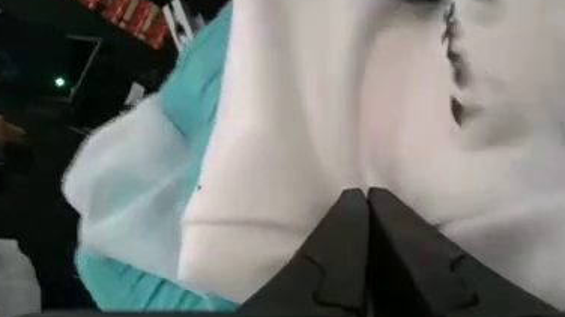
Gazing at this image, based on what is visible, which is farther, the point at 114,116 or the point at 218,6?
the point at 114,116

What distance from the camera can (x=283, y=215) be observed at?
0.408 ft

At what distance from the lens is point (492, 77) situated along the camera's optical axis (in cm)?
13.0

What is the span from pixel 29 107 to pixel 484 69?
1.507 feet

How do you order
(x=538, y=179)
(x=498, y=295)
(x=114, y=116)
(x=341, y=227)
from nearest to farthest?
(x=498, y=295)
(x=341, y=227)
(x=538, y=179)
(x=114, y=116)

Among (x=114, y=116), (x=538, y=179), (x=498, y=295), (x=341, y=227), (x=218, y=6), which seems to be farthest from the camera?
(x=114, y=116)

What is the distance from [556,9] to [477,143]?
0.046 m

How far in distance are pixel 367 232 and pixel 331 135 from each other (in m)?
0.054

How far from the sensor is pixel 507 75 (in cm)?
12.9

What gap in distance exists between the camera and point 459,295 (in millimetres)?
62

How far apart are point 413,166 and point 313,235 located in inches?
2.27

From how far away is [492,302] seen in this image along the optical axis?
0.196ft

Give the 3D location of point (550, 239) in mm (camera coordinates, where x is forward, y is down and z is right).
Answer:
(111, 19, 63)

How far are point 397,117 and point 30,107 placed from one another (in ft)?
1.444

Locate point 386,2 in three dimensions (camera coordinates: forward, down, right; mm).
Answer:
(149, -49, 33)

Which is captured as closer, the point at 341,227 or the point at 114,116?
the point at 341,227

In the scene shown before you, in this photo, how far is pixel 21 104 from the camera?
479 millimetres

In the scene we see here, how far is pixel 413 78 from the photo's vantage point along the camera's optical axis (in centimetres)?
14.1

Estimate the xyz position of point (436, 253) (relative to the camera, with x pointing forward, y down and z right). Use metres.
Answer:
(0.074, 0.014, 0.024)

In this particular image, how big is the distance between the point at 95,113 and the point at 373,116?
0.411 metres

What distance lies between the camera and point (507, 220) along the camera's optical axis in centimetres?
11.4

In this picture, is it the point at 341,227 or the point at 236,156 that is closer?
the point at 341,227

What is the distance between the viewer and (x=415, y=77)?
0.141m
